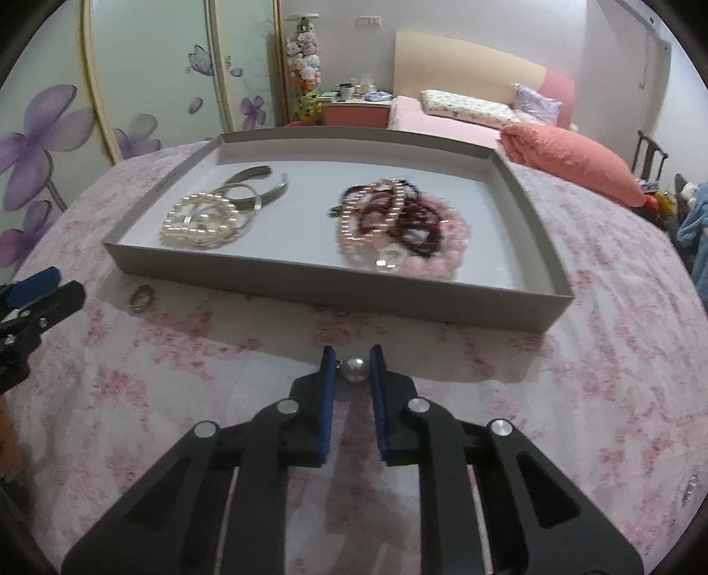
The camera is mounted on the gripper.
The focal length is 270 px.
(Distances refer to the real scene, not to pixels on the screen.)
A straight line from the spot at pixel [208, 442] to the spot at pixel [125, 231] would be 21.3 centimeters long.
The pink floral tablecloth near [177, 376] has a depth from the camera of 12.1 centimeters.
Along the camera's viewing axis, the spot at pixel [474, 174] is 25.1 centimeters out.
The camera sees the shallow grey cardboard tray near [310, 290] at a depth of 13.9 centimeters.
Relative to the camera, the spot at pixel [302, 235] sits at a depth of 18.9 centimeters.
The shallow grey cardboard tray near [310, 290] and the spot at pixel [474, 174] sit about 22.4 centimeters from each other.
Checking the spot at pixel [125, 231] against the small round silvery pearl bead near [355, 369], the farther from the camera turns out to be the spot at pixel [125, 231].
